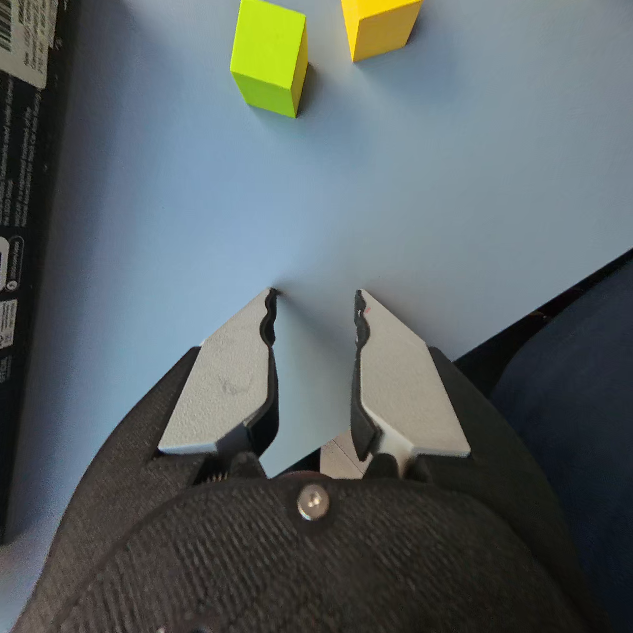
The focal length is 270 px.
How much farther the spot at 518,203 is than the lime-green cube at 270,58 from the camera: 3.5 cm.
The yellow cube at 380,27 sits 11.0 cm from the camera.
The lime-green cube at 270,58 lies at a distance from the yellow cube at 380,27 of about 4.8 cm.
The z-distance from the camera to the spot at 276,464 is 18.3 cm.
For the spot at 576,21 versus the spot at 224,383, closer to the camera is the spot at 224,383.
